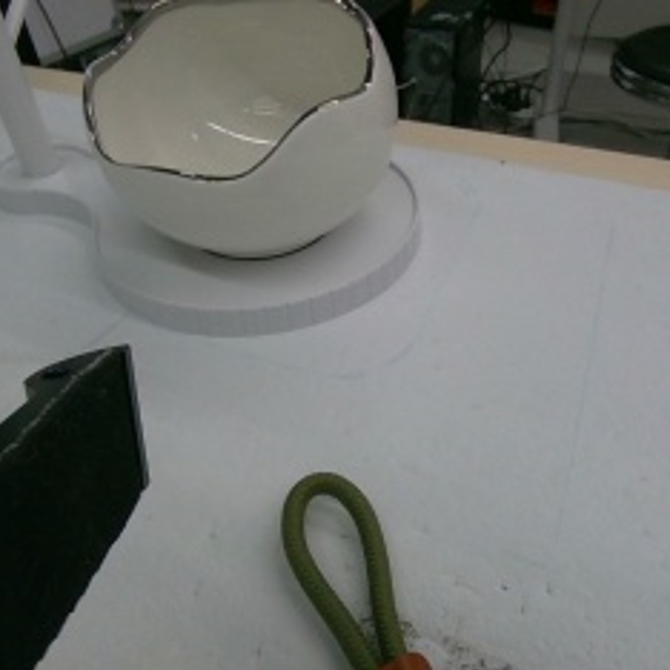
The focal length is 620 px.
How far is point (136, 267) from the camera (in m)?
0.290
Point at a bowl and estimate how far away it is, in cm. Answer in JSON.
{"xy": [241, 107], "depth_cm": 32.4}
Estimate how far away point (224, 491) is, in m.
0.218
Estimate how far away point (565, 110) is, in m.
1.890
